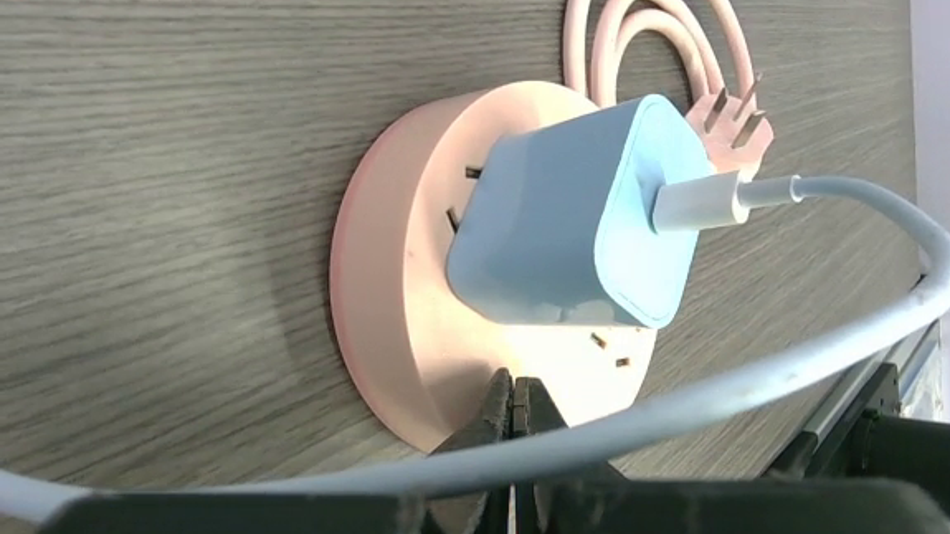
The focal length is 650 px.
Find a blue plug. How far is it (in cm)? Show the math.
Position in the image: (579, 214)
Edge pixels: (575, 324), (584, 116)
Span in the image = √((584 − 575)² + (324 − 116)²) = 208 px
Actual span ≈ 4.0 cm
Depth = focal length × actual span ÷ span in the image = 650 × 4.0 ÷ 208 = 12.5 cm
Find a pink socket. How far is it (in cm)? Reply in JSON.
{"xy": [405, 281], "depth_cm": 13.1}
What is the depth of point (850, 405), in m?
0.435
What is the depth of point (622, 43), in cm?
22.4
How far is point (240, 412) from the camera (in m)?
0.136
